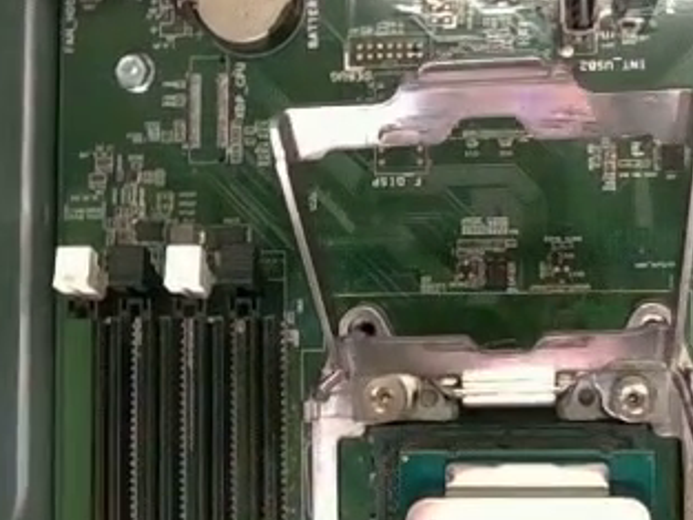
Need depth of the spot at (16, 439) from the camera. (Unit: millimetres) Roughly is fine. 178 millimetres.
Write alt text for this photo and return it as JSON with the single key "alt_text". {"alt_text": "Close-up of a green computer motherboard with an open metal processor bracket beside a row of memory slots with black and white latches."}
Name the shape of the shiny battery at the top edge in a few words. Round, like a coin
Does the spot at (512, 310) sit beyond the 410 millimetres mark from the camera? Nope.
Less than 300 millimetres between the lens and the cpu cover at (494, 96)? Yep.
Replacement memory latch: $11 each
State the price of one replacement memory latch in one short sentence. One replacement memory latch costs $11.
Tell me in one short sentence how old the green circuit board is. The photo can't show how old the circuit board is.
